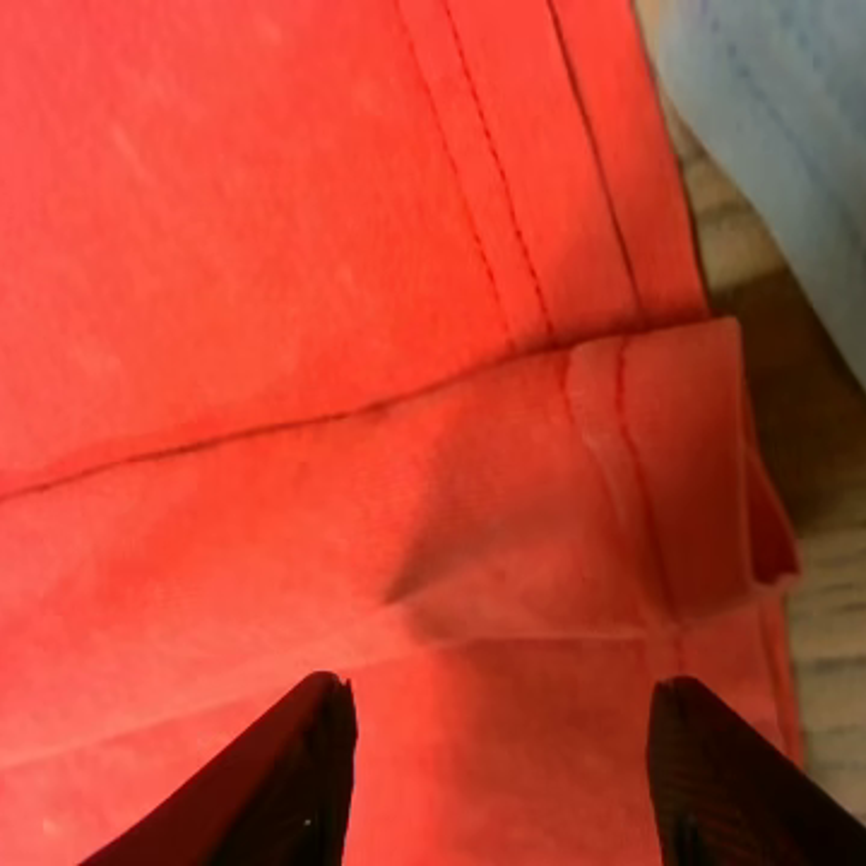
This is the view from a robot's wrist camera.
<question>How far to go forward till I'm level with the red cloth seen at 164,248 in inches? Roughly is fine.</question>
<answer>2 inches</answer>
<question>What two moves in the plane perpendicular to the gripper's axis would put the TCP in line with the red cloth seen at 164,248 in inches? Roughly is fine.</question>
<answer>left by 2 inches / up by 2 inches</answer>
